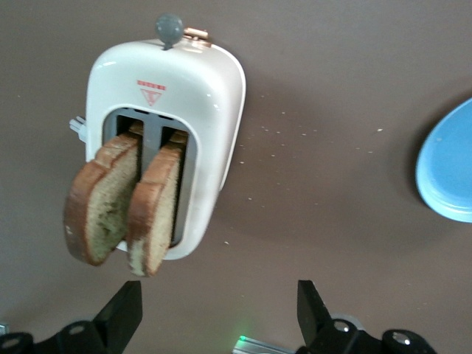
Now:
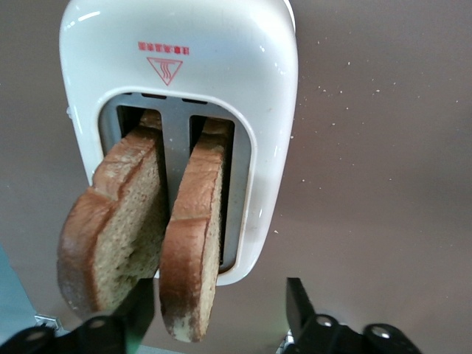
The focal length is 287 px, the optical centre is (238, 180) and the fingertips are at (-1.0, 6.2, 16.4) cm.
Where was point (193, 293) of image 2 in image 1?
[147, 223]
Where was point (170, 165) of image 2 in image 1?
[145, 158]
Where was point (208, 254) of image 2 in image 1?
[161, 210]
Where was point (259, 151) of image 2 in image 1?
[202, 153]
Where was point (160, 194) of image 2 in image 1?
[135, 179]
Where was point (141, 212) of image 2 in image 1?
[121, 185]
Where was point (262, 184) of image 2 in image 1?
[203, 176]
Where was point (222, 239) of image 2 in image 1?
[174, 218]
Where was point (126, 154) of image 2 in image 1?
[118, 144]
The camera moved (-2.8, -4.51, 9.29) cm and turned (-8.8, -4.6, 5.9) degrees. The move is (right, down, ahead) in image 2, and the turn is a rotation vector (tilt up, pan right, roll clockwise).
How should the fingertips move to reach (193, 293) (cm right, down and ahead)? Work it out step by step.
Same point in image 1: (147, 223)
Lens distortion: small
Without the rotation = (147, 223) rotated by (8.8, 4.6, -5.9) degrees = (175, 186)
Disparity in y = 186 - 293 = -107 px
Pixels from centre = 186 - 180 = 6 px
Depth = (focal length · move down - pixels from centre · move ahead) / disparity = (287 · (-4.51) - 6 · 9.29) / (-107) = (-1294.37 - 55.74) / (-107) = -1350.11 / (-107) = 12.6 cm
Right of the camera = (x - centre x) · depth / focal length = (193 - 238) · 12.6 / 287 = -2.0 cm
Down from the camera = (y - centre y) · depth / focal length = (293 - 180) · 12.6 / 287 = 5.0 cm
From the fingertips = (right, down, depth) - fingertips = (-2.0, 5.0, 12.6) - (-1.0, 6.2, 16.4) = (-1.0, -1.2, -3.8) cm
Would closing now pinch that exact spot? maybe
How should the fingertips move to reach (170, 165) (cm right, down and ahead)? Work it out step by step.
Same point in image 1: (145, 158)
Lens distortion: small
Without the rotation = (145, 158) rotated by (8.8, 4.6, -5.9) degrees = (164, 122)
Disparity in y = 122 - 165 = -43 px
Pixels from centre = 122 - 180 = -58 px
Depth = (focal length · move down - pixels from centre · move ahead) / disparity = (287 · (-4.51) - (-58) · 9.29) / (-43) = (-1294.37 - (-538.82)) / (-43) = -755.55 / (-43) = 17.6 cm
Right of the camera = (x - centre x) · depth / focal length = (170 - 238) · 17.6 / 287 = -4.2 cm
Down from the camera = (y - centre y) · depth / focal length = (165 - 180) · 17.6 / 287 = -0.9 cm
From the fingertips = (right, down, depth) - fingertips = (-4.2, -0.9, 17.6) - (-1.0, 6.2, 16.4) = (-3.2, -7.1, 1.2) cm
Would closing now pinch that exact spot? no
